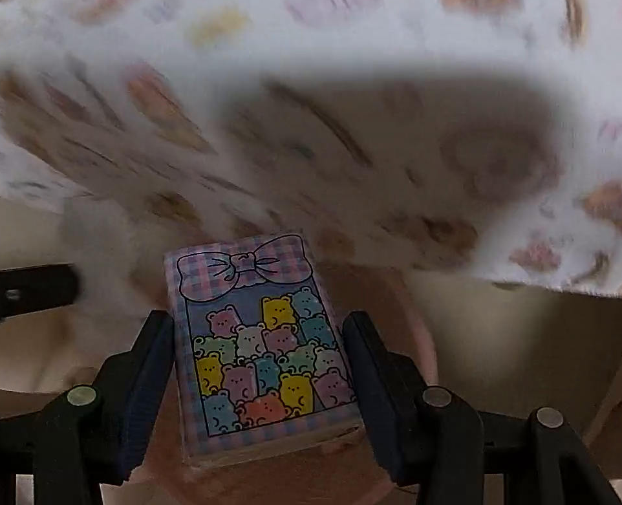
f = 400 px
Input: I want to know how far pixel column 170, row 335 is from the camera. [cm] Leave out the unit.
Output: 11
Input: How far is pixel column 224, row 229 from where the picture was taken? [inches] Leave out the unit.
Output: 10
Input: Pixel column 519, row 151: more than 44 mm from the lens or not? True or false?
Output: true
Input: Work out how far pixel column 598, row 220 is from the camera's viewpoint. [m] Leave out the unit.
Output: 0.10
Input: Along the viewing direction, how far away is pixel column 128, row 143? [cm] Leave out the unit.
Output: 16
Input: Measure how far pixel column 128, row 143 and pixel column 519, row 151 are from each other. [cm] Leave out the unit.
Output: 16
